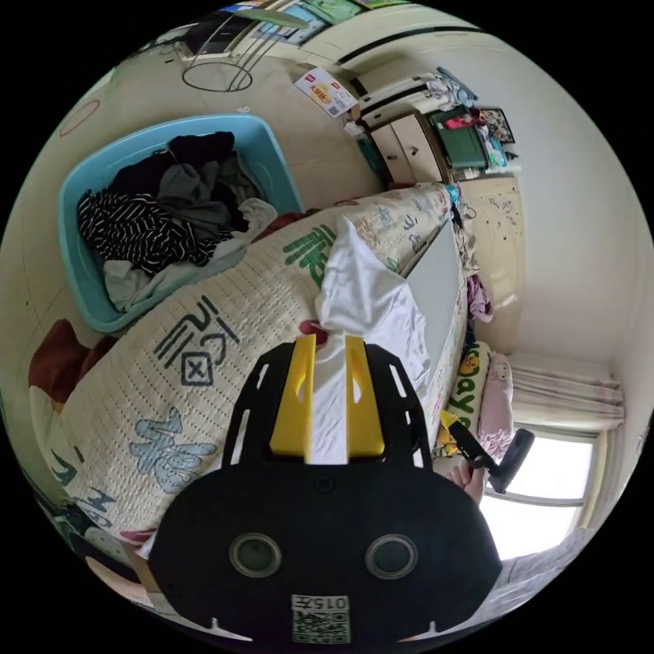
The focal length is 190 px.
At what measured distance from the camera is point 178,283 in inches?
12.01

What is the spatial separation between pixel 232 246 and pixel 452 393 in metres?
1.642

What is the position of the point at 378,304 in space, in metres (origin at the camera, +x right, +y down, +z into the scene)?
(0.084, -0.050, 0.312)

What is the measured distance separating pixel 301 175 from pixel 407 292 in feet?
2.535

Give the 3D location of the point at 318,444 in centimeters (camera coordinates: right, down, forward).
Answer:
(-1.4, 15.4, 24.0)

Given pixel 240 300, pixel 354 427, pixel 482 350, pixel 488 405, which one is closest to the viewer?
pixel 354 427

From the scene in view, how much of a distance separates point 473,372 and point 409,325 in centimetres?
135.4

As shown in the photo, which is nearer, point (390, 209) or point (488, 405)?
point (390, 209)

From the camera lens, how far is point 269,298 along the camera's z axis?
7.73 inches

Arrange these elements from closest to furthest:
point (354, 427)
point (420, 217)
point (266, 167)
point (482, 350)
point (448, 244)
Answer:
point (354, 427) < point (266, 167) < point (420, 217) < point (448, 244) < point (482, 350)

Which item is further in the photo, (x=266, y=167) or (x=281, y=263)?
(x=266, y=167)

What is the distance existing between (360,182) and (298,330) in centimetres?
124.5

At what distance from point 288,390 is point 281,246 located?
0.638 feet

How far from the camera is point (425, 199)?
0.588m

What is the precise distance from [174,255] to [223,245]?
0.398 ft

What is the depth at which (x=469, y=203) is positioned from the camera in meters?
1.105

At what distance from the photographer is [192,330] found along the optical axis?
0.489 feet

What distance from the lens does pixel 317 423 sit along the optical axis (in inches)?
9.30

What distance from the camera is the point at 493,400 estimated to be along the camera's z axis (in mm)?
1036

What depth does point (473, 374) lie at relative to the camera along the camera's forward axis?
1263 millimetres

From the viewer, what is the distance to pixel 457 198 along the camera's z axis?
0.931 m

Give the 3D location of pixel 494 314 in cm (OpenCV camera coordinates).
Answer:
(177.8, -20.8, 158.4)
